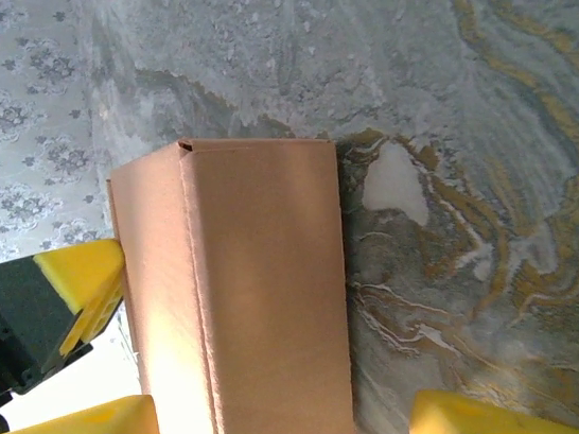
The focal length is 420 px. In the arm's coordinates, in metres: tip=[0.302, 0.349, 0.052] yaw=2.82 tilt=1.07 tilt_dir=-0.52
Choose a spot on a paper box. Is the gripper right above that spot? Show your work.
Paper box: at (258, 318)
Where the gripper would land: (398, 370)
Offset right in the picture: about -0.013 m
Offset up in the picture: about 0.018 m
Picture right, in the arm's axes = (cos(yaw), sin(yaw)) = (cos(2.82), sin(2.82)) = (-0.949, 0.316)
Picture up, in the arm's axes = (-sin(yaw), cos(yaw)) = (-0.316, -0.949)
Move = offset right * picture right + offset up * picture up = -0.013 * (-0.949, 0.316) + 0.018 * (-0.316, -0.949) = (0.007, -0.021) m
Target = tip + move = (0.302, 0.349) + (0.007, -0.021) = (0.309, 0.328) m
Length of the move = sqrt(0.007^2 + (-0.021)^2) = 0.022 m
Lined up (within 0.02 m)? 0.022 >= 0.02, so no
